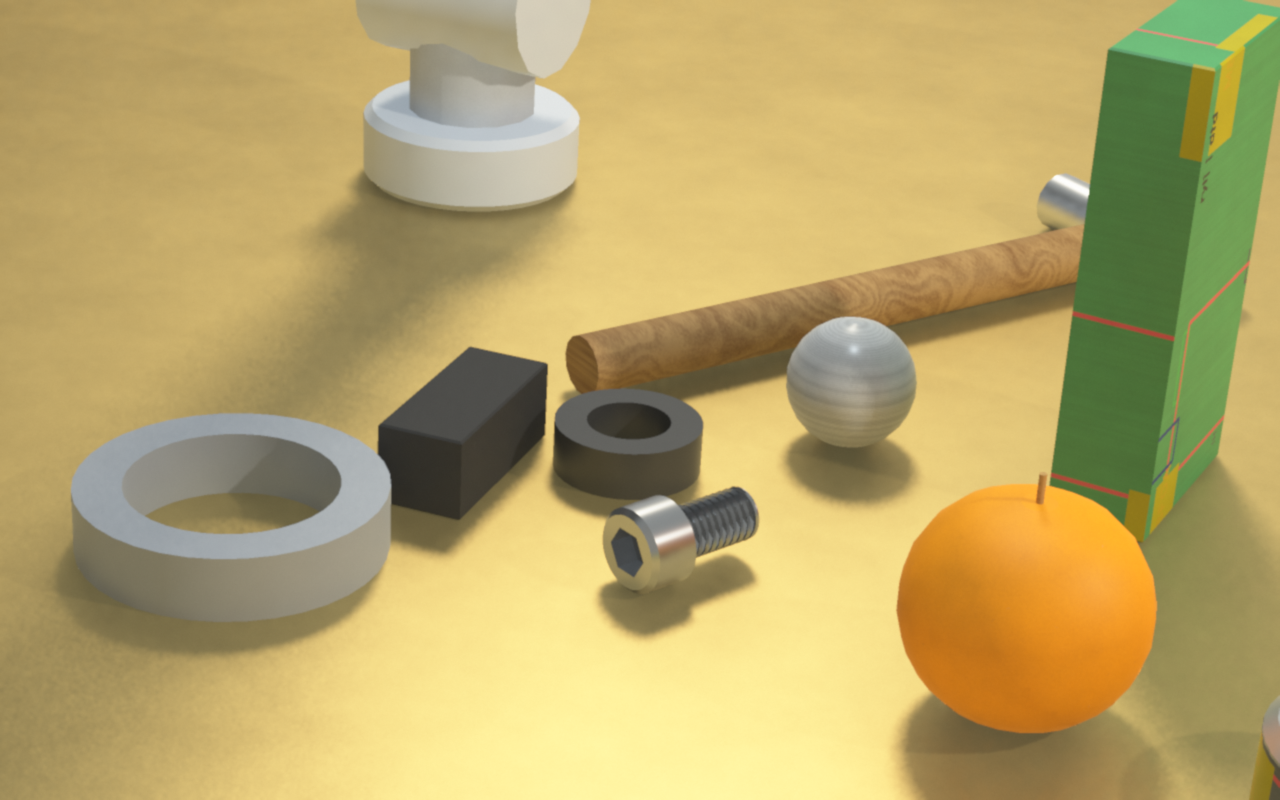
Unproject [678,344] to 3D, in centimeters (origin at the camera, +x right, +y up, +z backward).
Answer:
(1.5, 2.2, -104.7)

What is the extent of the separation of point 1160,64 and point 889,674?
22.7 cm

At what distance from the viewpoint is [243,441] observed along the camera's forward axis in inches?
37.17

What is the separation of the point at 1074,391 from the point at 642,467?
0.525 feet

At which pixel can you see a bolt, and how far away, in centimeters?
[674, 536], 88.9 centimeters

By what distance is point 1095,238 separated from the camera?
91.9 centimetres

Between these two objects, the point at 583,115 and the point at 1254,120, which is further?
the point at 583,115

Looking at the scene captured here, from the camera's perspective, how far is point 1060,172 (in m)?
1.308

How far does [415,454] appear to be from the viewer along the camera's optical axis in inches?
36.91

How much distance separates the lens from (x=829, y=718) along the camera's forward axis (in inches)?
32.87

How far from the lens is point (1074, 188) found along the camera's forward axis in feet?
3.987

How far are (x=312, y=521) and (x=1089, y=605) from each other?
266mm

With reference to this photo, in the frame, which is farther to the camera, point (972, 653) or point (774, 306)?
point (774, 306)

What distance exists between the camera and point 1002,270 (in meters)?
1.135

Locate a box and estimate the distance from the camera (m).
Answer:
(464, 431), 0.936 m

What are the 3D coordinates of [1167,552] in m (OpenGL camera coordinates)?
(0.192, -0.056, -0.949)

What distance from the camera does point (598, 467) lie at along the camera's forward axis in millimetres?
960

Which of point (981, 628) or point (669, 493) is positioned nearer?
point (981, 628)

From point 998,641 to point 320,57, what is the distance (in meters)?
0.728
